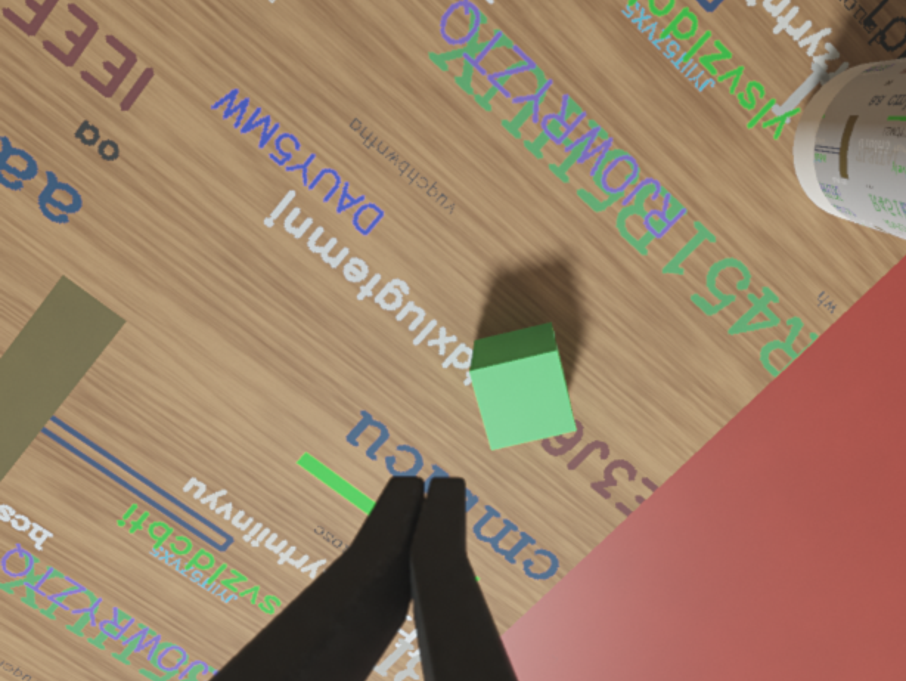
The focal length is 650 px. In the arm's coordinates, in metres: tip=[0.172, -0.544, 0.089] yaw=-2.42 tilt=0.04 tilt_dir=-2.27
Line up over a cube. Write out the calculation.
Cube: pixel (521, 386)
Going straight down, the gripper lands at: (470, 309)
Offset right in the image ≈ 0.017 m
Offset up in the image ≈ -0.017 m
Image right, in the arm's axes = (cos(yaw), sin(yaw)) = (cos(-2.42), sin(-2.42)) = (-0.751, -0.661)
Image up, in the arm's axes = (-sin(yaw), cos(yaw)) = (0.661, -0.751)
Move = offset right · image right + offset up · image up = 0.017 · (-0.751, -0.661) + (-0.017) · (0.661, -0.751) = (-0.024, 0.002) m
Target = tip + move = (0.172, -0.544) + (-0.024, 0.002) = (0.148, -0.542) m
Distance to move = √((-0.024)² + 0.002²) = 0.024 m
Lined up already (within 0.02 m)? 0.024 ≥ 0.02, so no
